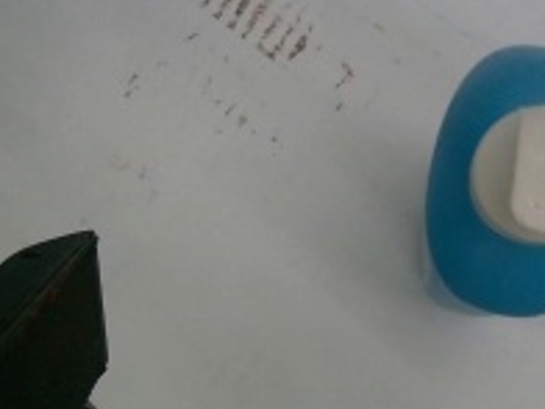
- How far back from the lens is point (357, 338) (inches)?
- That's 12.8 in.
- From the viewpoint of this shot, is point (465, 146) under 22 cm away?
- Yes.
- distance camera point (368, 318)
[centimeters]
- 32.6 cm or so.
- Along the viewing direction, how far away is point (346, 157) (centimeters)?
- Depth: 34.2 cm.
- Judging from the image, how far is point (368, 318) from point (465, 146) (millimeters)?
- They're about 182 mm apart.
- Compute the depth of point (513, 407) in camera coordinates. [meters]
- I'd say 0.302 m.
